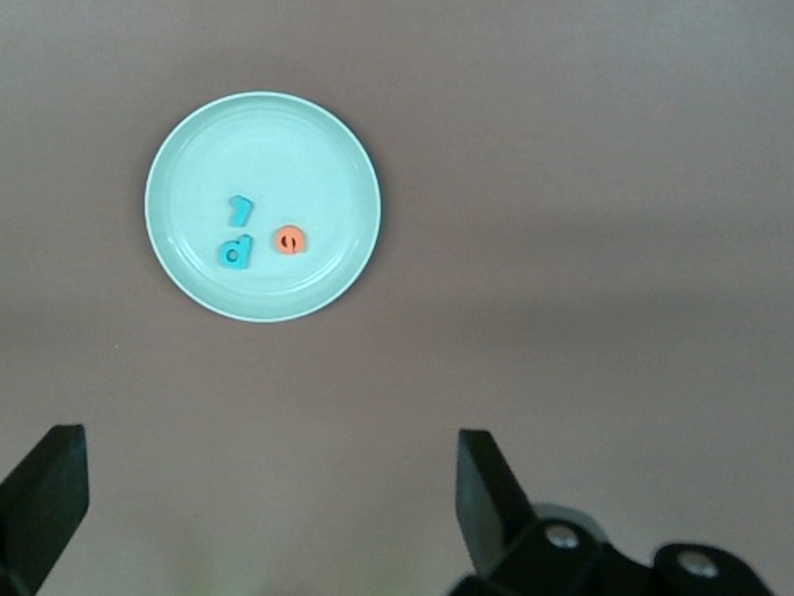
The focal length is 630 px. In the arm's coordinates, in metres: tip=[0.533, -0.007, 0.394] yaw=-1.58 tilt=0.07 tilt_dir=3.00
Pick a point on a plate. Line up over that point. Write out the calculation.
Plate: at (262, 194)
Spot straight below the gripper: (307, 199)
Gap right in the image: about -0.038 m
Gap up in the image: about 0.005 m
Image right, in the arm's axes = (cos(yaw), sin(yaw)) = (cos(-1.58), sin(-1.58)) = (-0.009, -1.000)
Image up, in the arm's axes = (-sin(yaw), cos(yaw)) = (1.000, -0.009)
Move = gap right * image right + gap up * image up = -0.038 * (-0.009, -1.000) + 0.005 * (1.000, -0.009) = (0.005, 0.038) m
Goal = tip + move = (0.533, -0.007) + (0.005, 0.038) = (0.538, 0.031) m
Distance to move = sqrt(0.005^2 + 0.038^2) = 0.038 m
Lined up to begin with (within 0.02 m)? 0.038 >= 0.02, so no
